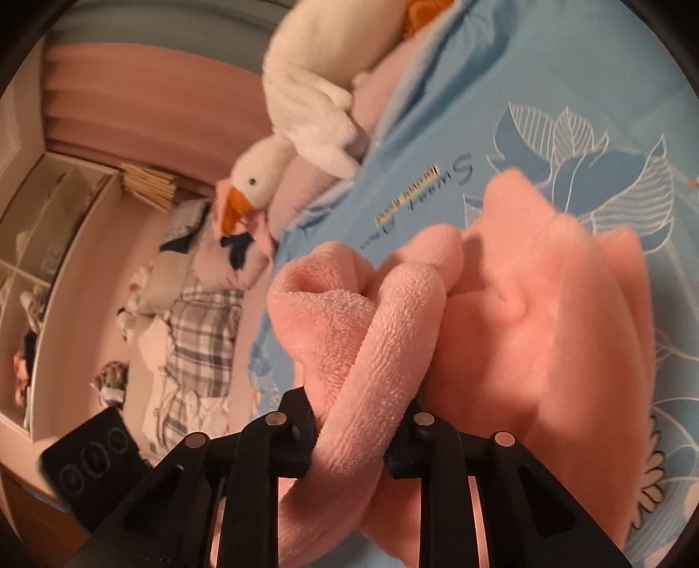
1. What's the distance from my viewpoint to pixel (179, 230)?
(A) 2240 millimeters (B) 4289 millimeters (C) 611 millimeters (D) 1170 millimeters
(D)
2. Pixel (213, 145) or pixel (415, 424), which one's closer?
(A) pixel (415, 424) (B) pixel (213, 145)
(A)
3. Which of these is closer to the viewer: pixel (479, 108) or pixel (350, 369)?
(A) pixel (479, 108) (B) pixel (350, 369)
(B)
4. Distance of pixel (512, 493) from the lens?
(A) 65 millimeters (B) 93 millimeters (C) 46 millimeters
(C)
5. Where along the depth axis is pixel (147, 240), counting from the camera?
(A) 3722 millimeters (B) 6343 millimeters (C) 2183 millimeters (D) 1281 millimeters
(D)
